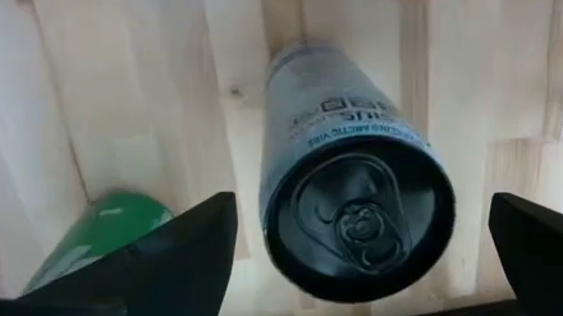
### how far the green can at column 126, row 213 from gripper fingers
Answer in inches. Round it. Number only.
7

